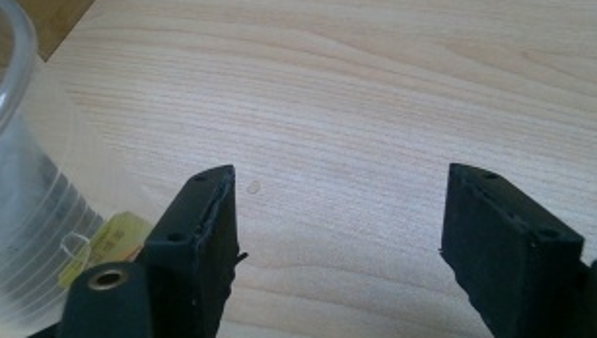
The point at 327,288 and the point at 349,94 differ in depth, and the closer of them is the point at 327,288.
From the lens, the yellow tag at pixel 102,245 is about 4.9 inches away.
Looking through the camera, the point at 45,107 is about 8.3 inches away.
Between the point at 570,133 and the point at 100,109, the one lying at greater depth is the point at 100,109.
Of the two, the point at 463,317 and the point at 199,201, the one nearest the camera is the point at 199,201.
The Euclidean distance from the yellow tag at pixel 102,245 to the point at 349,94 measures 4.3 inches.
